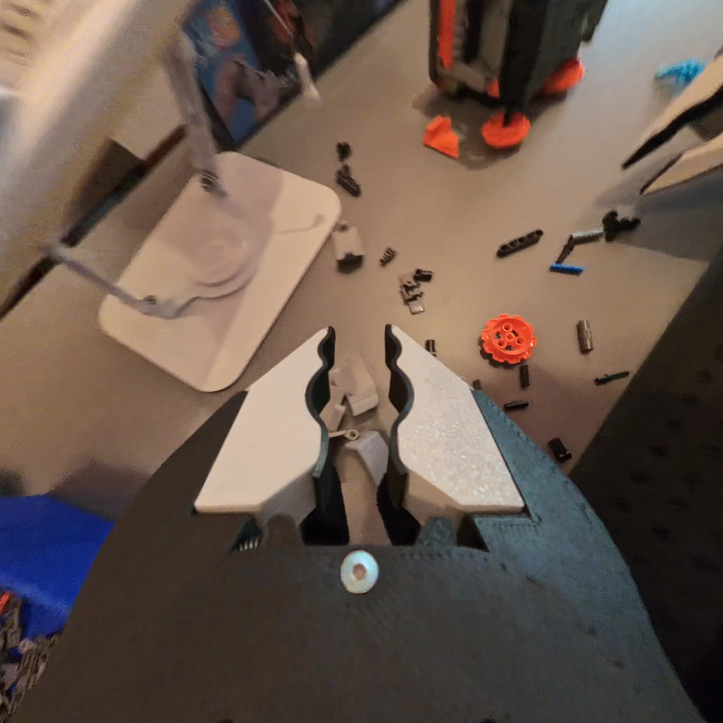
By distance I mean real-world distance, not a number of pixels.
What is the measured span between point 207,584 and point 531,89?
0.371m

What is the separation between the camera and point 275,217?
29.8 cm

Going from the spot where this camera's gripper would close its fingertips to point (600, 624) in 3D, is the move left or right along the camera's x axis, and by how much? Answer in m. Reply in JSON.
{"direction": "right", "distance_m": 0.037}

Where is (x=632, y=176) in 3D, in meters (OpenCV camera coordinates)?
(0.238, -0.163, 0.266)

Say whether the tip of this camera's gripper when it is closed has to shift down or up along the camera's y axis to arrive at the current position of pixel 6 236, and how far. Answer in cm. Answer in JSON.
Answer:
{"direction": "up", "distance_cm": 3.1}

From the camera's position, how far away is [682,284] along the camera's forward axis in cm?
23.8

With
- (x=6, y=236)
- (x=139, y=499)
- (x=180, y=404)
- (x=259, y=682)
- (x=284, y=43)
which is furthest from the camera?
(x=284, y=43)

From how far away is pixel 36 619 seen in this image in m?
0.233

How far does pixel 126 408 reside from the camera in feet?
0.894

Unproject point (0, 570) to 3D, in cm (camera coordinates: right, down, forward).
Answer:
(-17.9, 10.4, 15.0)

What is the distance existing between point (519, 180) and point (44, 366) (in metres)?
0.484

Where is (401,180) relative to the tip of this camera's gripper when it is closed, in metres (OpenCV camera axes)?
(0.039, -0.161, 0.144)

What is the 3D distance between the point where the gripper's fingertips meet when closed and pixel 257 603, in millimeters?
119

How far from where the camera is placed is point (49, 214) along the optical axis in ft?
0.419

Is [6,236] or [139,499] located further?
[6,236]

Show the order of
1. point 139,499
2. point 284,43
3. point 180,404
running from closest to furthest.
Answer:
point 139,499 < point 180,404 < point 284,43

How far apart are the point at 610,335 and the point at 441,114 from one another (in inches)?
10.54

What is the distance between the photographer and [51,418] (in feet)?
0.916

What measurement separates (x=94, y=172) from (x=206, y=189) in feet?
0.559

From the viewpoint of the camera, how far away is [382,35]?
0.345 m

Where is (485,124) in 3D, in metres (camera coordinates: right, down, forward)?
(0.117, -0.224, 0.286)

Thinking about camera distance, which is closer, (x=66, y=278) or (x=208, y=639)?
(x=208, y=639)

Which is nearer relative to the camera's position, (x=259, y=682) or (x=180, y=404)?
(x=259, y=682)

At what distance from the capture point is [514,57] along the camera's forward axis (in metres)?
0.235

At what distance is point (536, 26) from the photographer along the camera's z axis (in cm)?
21.3

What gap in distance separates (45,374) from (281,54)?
388 millimetres
